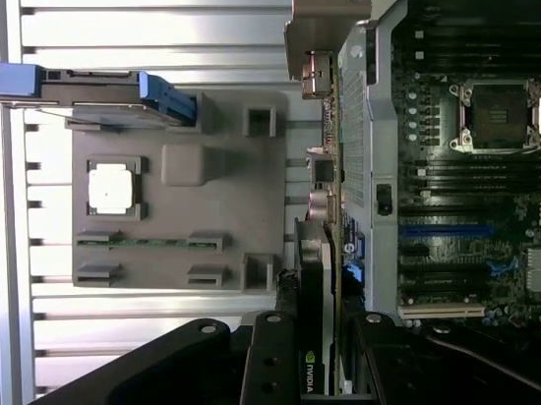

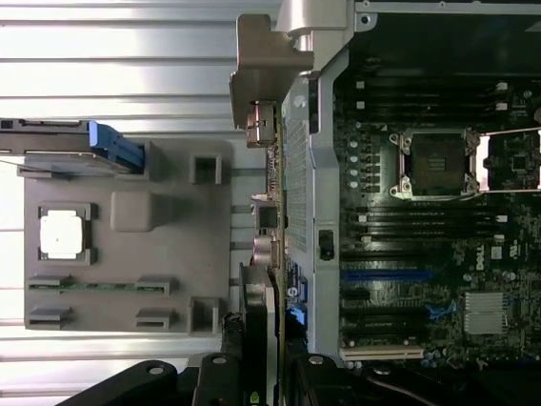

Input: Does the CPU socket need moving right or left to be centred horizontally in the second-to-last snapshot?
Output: Left
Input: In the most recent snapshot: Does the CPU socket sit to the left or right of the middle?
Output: Right
